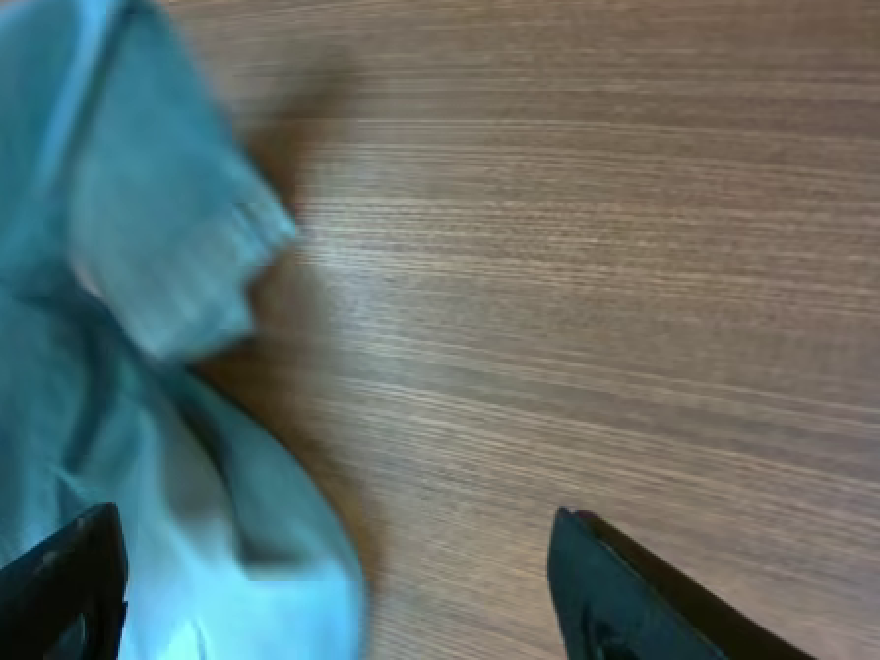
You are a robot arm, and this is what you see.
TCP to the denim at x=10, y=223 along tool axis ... 8.0 inches
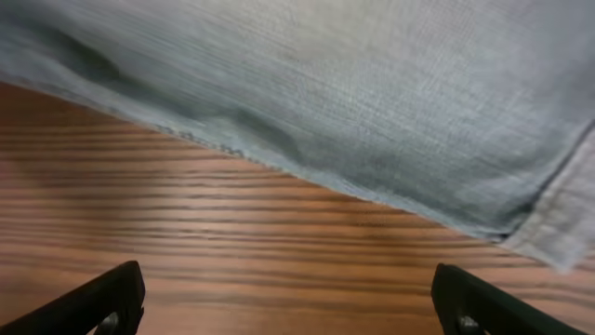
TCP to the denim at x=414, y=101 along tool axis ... 2.9 inches
